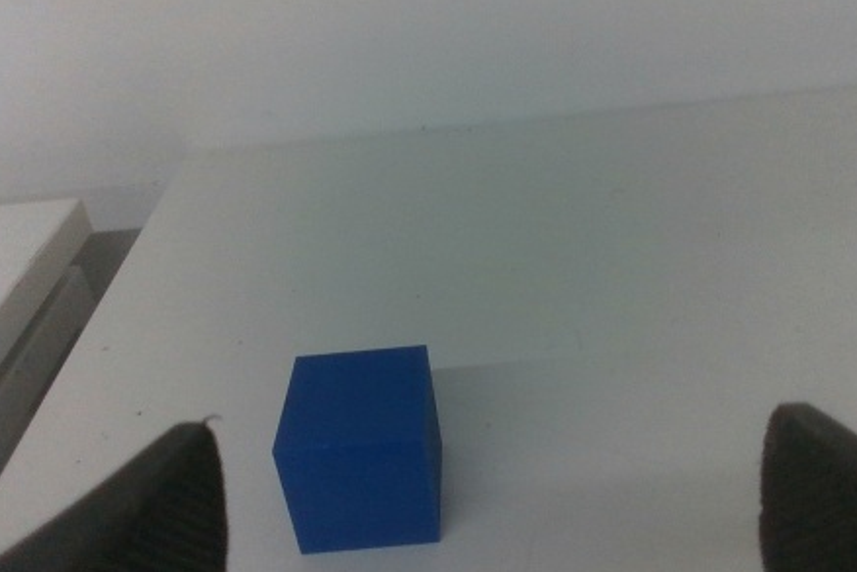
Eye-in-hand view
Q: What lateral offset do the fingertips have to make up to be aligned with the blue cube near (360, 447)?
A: Left: 0.037m
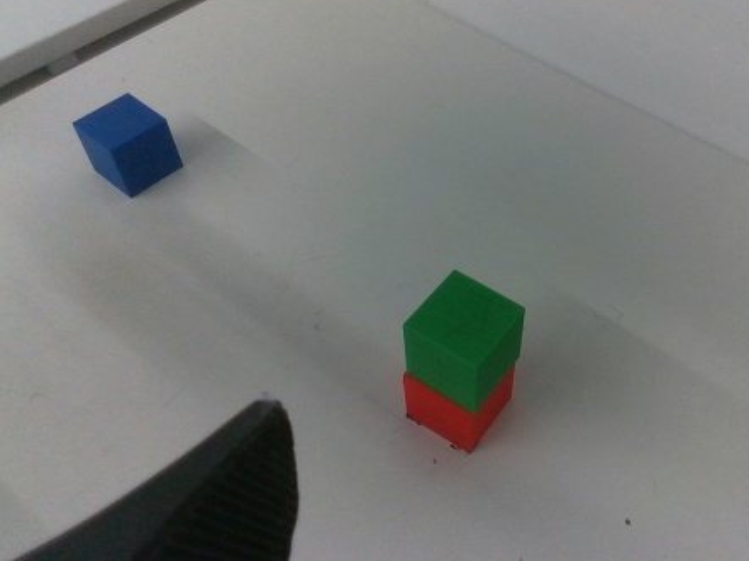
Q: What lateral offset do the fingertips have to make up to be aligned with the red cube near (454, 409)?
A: Left: 0.027m
